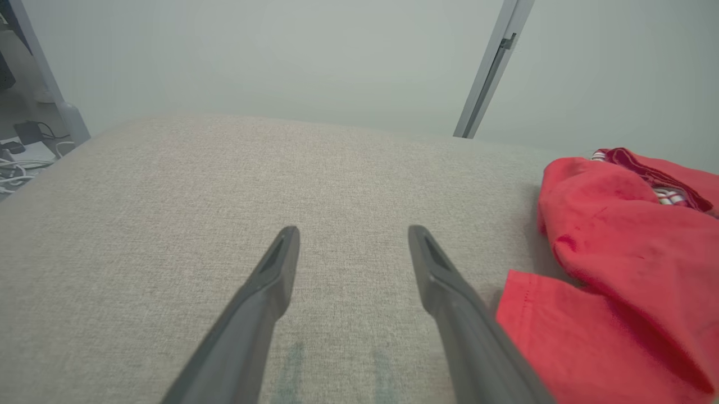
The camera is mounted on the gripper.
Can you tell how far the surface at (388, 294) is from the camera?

7.2 inches.

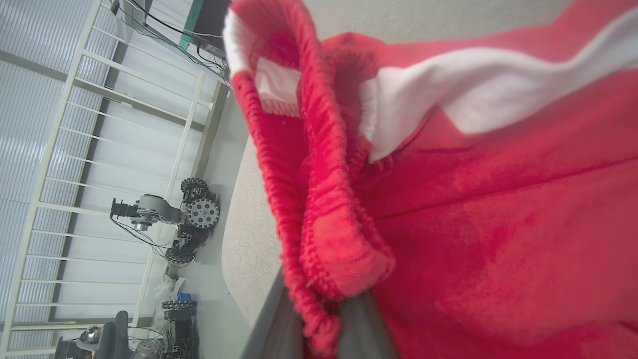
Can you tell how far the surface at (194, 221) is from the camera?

57.8 inches.

